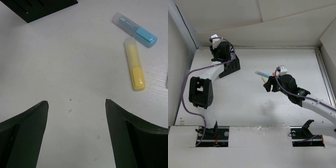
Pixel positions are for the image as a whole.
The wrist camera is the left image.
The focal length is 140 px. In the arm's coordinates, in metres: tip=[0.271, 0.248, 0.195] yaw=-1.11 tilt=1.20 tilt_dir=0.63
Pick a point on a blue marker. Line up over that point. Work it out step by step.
Blue marker: at (135, 29)
Going straight down, the gripper lands at: (109, 114)
Error right in the image ~ 0.073 m
Error up in the image ~ 0.178 m
Image right, in the arm's axes = (cos(yaw), sin(yaw)) = (cos(-1.11), sin(-1.11)) = (0.445, -0.896)
Image up, in the arm's axes = (-sin(yaw), cos(yaw)) = (0.896, 0.445)
Move = error right * image right + error up * image up = 0.073 * (0.445, -0.896) + 0.178 * (0.896, 0.445) = (0.192, 0.014) m
Target = tip + move = (0.271, 0.248) + (0.192, 0.014) = (0.463, 0.262) m
Distance to move = sqrt(0.192**2 + 0.014**2) = 0.193 m
Lined up before the move (within 0.02 m)? 0.193 >= 0.02, so no
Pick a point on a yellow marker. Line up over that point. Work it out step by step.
Yellow marker: at (134, 64)
Going straight down, the gripper lands at: (109, 114)
Error right in the image ~ 0.061 m
Error up in the image ~ 0.099 m
Image right, in the arm's axes = (cos(yaw), sin(yaw)) = (cos(-1.11), sin(-1.11)) = (0.445, -0.896)
Image up, in the arm's axes = (-sin(yaw), cos(yaw)) = (0.896, 0.445)
Move = error right * image right + error up * image up = 0.061 * (0.445, -0.896) + 0.099 * (0.896, 0.445) = (0.116, -0.011) m
Target = tip + move = (0.271, 0.248) + (0.116, -0.011) = (0.387, 0.237) m
Distance to move = sqrt(0.116**2 + (-0.011)**2) = 0.117 m
Lined up before the move (within 0.02 m)? 0.117 >= 0.02, so no
